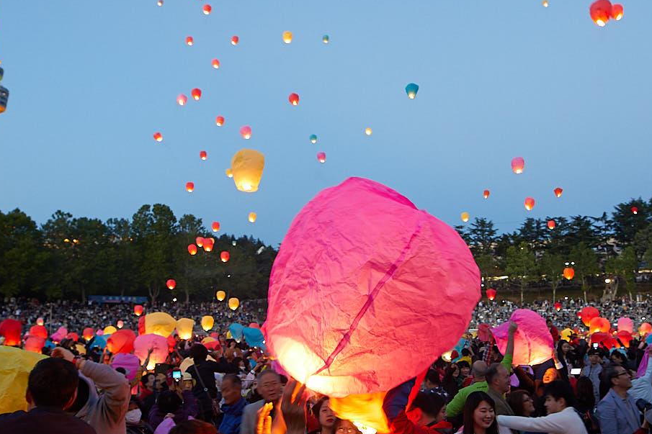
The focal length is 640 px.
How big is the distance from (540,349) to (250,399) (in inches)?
140

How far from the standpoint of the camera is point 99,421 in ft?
12.2

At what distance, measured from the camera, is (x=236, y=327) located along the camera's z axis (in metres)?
20.6

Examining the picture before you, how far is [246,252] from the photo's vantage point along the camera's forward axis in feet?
225

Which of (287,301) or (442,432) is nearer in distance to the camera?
(287,301)

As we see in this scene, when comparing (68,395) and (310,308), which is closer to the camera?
(310,308)

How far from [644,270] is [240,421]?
6550cm

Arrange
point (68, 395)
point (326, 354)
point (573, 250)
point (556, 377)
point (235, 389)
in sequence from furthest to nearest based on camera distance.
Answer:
1. point (573, 250)
2. point (556, 377)
3. point (235, 389)
4. point (68, 395)
5. point (326, 354)

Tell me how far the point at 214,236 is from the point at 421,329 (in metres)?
74.5

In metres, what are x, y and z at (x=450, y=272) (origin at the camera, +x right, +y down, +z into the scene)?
(0.44, 0.19, 2.18)

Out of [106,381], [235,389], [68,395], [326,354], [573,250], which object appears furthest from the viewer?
[573,250]

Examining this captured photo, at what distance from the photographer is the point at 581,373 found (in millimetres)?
9007

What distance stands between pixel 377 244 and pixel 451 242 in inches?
14.7

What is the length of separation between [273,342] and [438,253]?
0.63 meters

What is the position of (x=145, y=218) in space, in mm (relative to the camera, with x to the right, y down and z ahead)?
(-17091, 230, 63107)

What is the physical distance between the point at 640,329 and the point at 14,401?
23934mm

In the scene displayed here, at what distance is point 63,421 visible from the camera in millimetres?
2982

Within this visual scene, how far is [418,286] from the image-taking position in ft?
6.84

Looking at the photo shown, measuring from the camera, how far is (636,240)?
65.6m

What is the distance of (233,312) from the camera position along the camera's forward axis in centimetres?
5641

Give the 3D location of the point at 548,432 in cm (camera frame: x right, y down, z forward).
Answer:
(160, 155, 441)

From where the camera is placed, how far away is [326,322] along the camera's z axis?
2010 millimetres

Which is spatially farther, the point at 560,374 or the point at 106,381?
the point at 560,374
